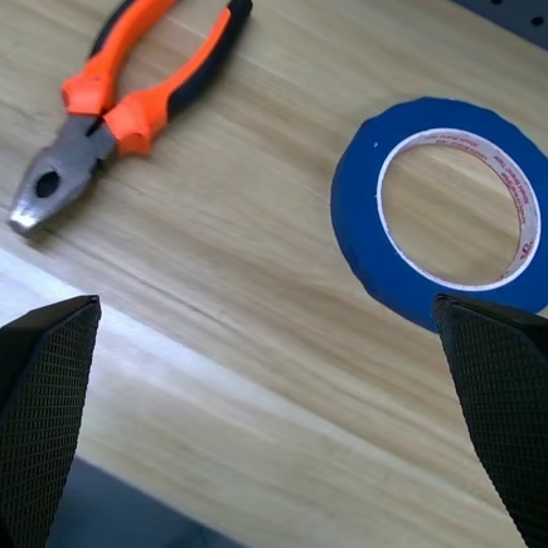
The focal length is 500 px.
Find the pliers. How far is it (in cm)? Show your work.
Position in the image: (101, 129)
Opposite edges: (76, 75), (158, 132)
Size in the image = √((158 − 76)² + (132 − 75)²) = 100 px
True size ≈ 4.1 cm
Depth = focal length × true size / size in the image = 500 × 4.1 / 100 = 20.5 cm
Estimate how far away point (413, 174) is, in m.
0.239
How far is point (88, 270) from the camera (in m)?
0.200
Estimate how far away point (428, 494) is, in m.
0.200
